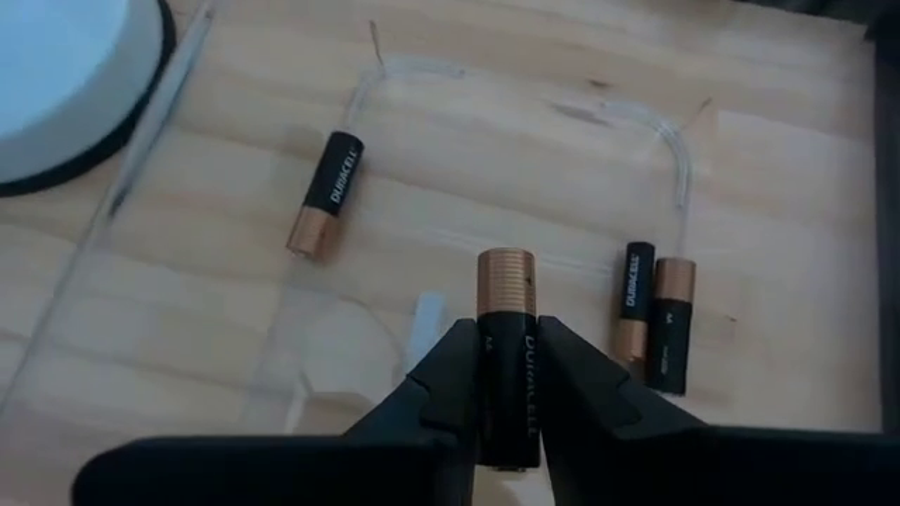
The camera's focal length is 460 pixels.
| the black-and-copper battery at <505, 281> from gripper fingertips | 1.4 cm |
